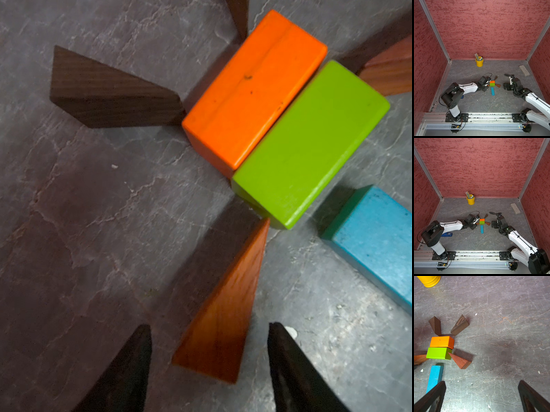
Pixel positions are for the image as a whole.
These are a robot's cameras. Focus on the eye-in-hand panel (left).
Please estimate how far the dark wedge located at column 111, row 96 lies ahead of the gripper tips along its pointing axis. [centimeters]
4.9 cm
to point at the reddish wedge located at column 222, row 306 how must the gripper move in left right and up down
[centimeters]
0.4 cm to the right; 1.6 cm up
Need to align with the dark wedge located at column 111, row 96: what's my horizontal and vertical correction? [centimeters]
4.3 cm to the left; 8.2 cm up
